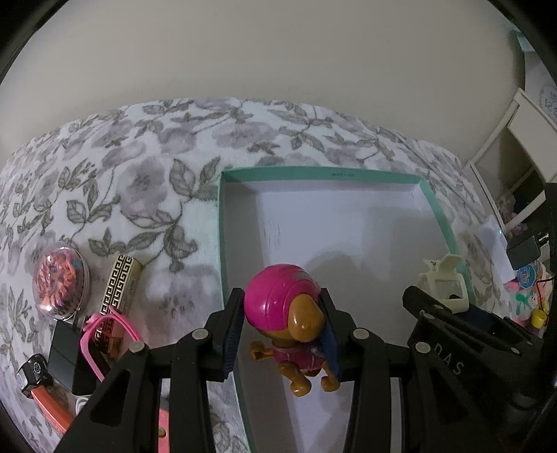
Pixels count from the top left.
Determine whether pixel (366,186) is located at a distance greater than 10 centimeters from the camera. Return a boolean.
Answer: True
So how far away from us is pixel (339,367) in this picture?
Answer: 6.3 centimeters
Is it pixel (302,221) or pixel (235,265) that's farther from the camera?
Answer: Pixel (302,221)
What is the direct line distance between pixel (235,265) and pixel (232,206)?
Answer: 5.2 centimeters
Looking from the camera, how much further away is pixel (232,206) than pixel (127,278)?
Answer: 5.0 centimeters
